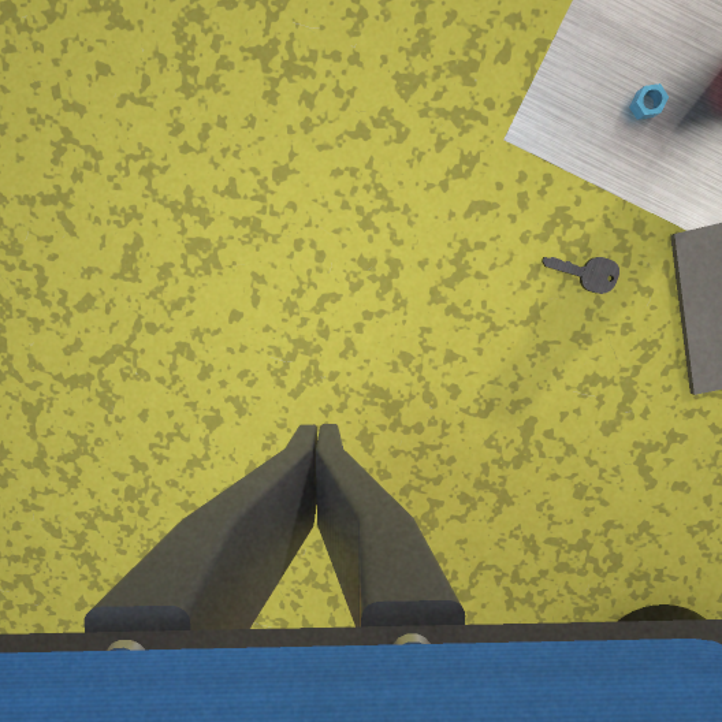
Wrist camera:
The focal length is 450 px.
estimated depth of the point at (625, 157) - 28.3 cm.
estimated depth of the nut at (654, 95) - 27.3 cm.
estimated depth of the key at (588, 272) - 29.2 cm.
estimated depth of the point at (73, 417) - 32.9 cm.
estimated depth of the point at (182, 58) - 28.5 cm.
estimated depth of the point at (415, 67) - 28.0 cm.
